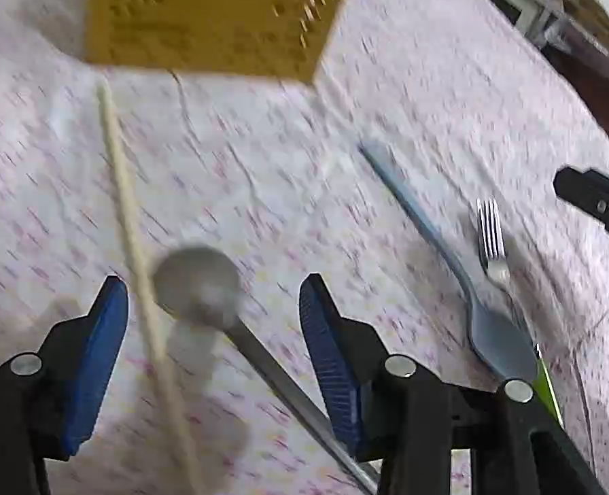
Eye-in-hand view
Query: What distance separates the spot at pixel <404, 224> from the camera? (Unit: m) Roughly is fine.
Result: 0.24
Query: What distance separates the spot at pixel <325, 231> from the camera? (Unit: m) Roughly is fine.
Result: 0.21
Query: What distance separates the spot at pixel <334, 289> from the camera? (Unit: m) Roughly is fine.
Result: 0.20
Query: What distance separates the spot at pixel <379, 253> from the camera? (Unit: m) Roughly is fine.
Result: 0.22
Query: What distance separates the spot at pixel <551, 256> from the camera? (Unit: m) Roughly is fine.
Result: 0.27
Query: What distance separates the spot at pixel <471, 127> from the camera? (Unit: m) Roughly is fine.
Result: 0.32
